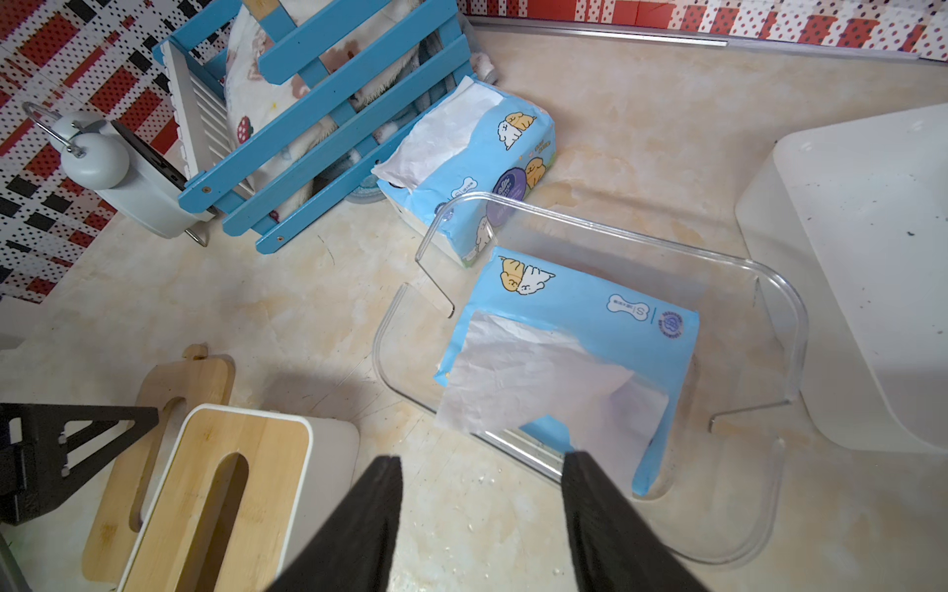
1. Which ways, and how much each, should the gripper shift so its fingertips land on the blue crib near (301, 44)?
142 millimetres left, then 134 millimetres up, then 251 millimetres forward
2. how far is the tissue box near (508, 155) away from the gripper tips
roughly 239 millimetres
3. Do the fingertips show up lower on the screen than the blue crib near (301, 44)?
yes
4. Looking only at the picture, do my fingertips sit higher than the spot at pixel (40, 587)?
yes
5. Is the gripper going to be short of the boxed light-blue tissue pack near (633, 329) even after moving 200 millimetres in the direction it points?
no
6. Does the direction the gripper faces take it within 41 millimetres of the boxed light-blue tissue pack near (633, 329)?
no
